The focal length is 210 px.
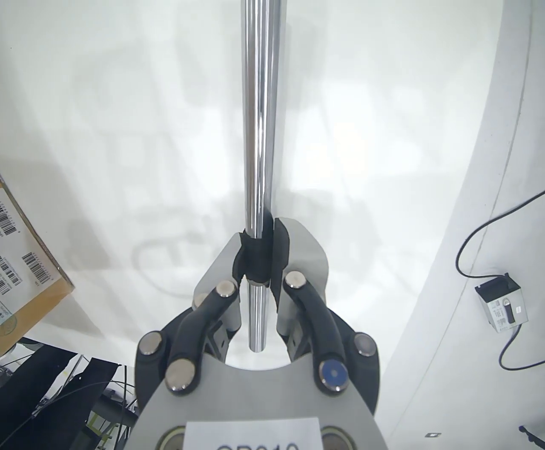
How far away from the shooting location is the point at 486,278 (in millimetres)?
703

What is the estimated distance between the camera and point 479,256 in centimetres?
67.2

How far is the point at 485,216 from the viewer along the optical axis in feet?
2.050
